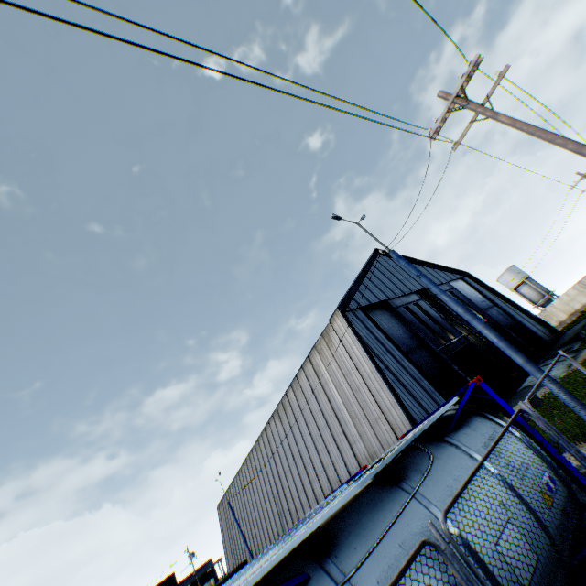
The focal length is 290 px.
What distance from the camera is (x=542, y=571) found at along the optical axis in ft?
13.1

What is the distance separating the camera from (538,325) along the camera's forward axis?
31.6 metres

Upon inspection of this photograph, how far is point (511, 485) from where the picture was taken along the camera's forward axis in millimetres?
4719

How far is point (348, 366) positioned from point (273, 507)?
2086 centimetres

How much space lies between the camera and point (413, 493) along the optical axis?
14.0 feet

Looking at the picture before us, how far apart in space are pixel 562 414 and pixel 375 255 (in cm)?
2147

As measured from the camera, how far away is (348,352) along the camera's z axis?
65.5 ft

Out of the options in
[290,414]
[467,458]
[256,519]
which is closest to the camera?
[467,458]

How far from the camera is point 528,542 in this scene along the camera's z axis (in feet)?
13.6

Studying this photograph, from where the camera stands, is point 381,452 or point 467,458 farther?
point 381,452

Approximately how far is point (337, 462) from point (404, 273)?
18.6 metres

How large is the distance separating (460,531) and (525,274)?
216ft

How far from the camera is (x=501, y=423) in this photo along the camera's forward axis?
19.1 feet

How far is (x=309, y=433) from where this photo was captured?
2402 cm

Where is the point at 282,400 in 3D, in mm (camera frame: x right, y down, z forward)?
(-1024, 10465, 28500)

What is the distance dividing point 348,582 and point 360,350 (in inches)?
635

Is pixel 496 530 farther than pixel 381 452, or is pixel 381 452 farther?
pixel 381 452

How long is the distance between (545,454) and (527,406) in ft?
2.81

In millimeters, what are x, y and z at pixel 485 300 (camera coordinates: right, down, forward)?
(20824, 841, 31656)

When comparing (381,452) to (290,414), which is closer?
(381,452)

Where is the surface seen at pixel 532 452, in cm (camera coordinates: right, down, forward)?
(409, 273, 501)

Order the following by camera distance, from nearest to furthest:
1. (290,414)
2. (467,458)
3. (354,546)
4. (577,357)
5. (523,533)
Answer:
(354,546)
(523,533)
(467,458)
(577,357)
(290,414)

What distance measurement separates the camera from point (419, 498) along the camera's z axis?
4227 mm
